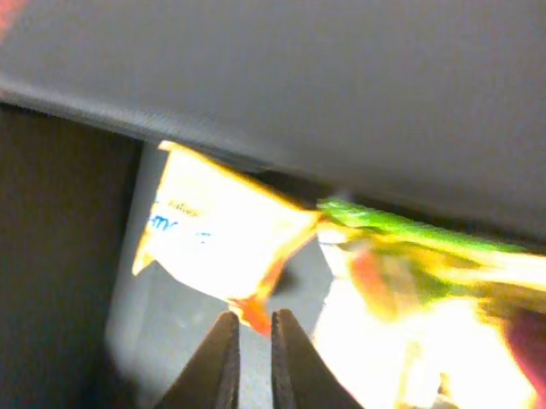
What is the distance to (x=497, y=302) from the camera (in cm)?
12.6

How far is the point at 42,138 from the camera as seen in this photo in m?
0.126

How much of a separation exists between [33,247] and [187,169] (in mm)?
68

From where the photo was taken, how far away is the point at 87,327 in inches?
7.00

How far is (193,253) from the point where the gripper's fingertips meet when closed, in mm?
52

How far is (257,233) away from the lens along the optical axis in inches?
5.27

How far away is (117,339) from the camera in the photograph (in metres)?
0.189

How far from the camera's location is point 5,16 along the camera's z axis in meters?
0.187

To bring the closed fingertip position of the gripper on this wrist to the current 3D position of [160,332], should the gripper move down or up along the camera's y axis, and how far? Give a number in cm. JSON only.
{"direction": "down", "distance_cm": 3.0}

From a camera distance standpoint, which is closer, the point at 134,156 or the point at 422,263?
the point at 422,263

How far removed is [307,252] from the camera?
162 millimetres

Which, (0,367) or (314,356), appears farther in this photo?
(0,367)

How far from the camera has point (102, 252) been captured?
172 millimetres

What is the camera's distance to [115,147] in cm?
15.8

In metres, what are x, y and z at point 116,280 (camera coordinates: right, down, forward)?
(-0.081, 0.039, 0.186)

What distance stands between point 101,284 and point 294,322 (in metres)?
0.130

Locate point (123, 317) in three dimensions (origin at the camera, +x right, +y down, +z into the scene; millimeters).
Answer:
(-78, 59, 187)

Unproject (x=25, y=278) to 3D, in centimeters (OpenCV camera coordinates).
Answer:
(-9.8, 2.9, 13.9)

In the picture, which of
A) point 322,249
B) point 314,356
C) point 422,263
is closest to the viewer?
point 314,356

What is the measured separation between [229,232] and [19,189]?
0.076 meters

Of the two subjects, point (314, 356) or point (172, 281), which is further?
point (172, 281)

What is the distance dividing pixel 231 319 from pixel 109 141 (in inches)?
4.23

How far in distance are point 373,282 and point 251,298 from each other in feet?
0.150

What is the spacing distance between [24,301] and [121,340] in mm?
60

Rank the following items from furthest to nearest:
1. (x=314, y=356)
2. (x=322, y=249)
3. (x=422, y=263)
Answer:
(x=322, y=249), (x=422, y=263), (x=314, y=356)

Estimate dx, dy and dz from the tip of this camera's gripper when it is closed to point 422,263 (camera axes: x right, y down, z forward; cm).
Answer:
(5.6, -1.5, 3.2)

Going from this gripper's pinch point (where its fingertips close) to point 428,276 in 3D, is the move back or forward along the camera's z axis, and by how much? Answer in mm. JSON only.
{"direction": "forward", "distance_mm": 33}
